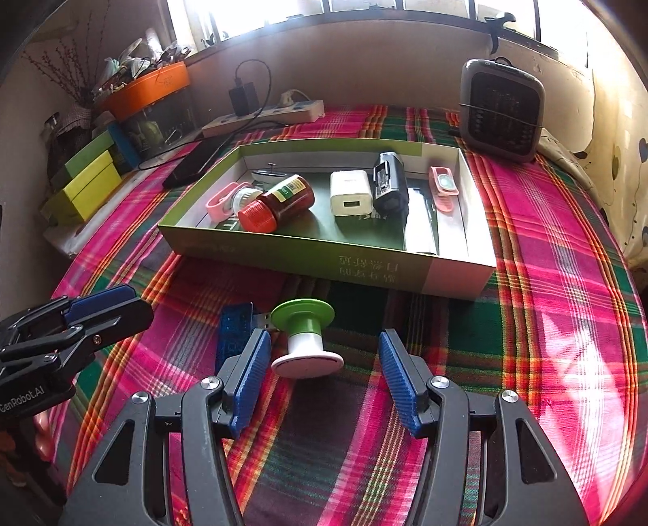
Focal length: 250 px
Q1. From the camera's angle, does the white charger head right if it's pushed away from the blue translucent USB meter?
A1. Yes.

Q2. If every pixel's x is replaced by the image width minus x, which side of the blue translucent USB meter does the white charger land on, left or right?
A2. Left.

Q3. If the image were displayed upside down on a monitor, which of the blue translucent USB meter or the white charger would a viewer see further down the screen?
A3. The white charger.

